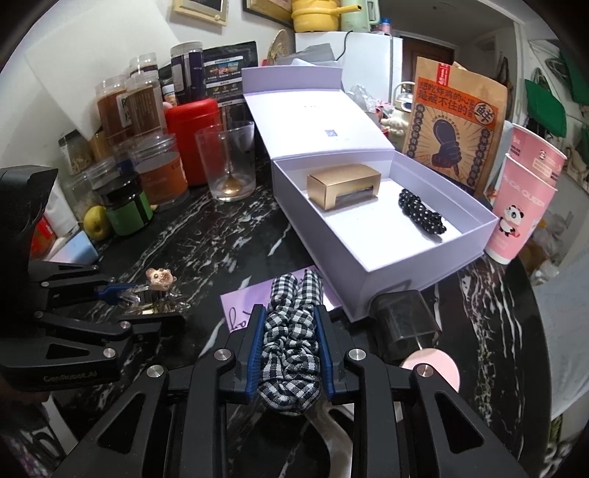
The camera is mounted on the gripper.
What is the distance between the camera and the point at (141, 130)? Maybe 25.9 centimeters.
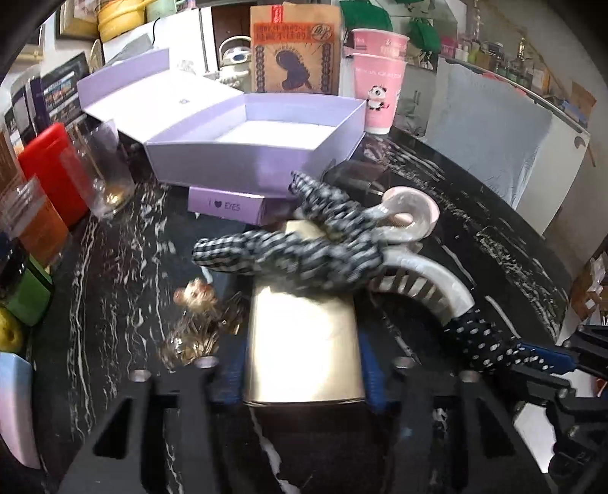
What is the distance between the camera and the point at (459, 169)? Maybe 26.7 centimeters.
